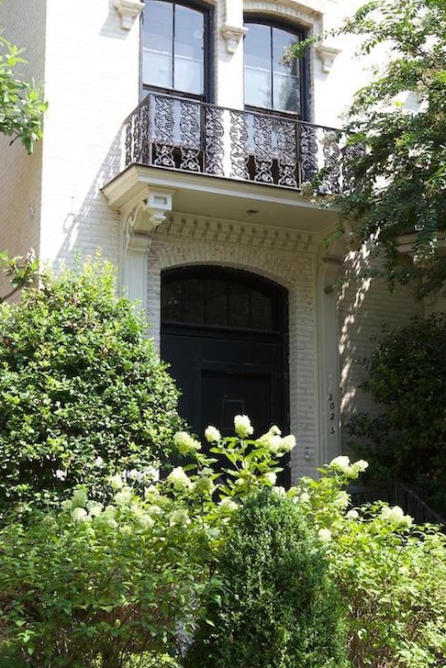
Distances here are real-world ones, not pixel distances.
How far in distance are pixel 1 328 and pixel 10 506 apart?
1.76m

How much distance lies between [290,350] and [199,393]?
1.32 m

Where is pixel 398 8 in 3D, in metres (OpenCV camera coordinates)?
(1.98, -3.66, 11.85)

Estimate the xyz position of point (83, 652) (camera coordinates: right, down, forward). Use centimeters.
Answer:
(-76, 173, 578)

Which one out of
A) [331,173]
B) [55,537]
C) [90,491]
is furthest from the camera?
[331,173]

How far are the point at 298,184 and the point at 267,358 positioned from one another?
2175 millimetres

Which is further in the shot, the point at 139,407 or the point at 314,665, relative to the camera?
the point at 139,407

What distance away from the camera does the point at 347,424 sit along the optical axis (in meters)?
12.6

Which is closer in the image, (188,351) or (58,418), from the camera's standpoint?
(58,418)

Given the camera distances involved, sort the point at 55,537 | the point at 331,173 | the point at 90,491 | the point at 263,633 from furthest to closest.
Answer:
the point at 331,173
the point at 90,491
the point at 55,537
the point at 263,633

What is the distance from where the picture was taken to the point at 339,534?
20.9ft

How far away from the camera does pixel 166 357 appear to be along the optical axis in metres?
12.6

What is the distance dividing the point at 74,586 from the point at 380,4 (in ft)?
28.1

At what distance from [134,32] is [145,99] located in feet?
4.16

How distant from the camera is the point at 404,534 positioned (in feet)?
24.9

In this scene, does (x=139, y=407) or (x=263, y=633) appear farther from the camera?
(x=139, y=407)

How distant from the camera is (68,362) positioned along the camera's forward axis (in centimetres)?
992

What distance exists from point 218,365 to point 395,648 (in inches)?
276

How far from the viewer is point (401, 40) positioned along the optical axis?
1168 cm

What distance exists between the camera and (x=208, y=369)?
1276cm

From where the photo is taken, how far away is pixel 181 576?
5.62 metres

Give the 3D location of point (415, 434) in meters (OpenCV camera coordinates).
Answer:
(2.17, 1.13, 11.81)

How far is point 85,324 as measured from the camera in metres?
10.3
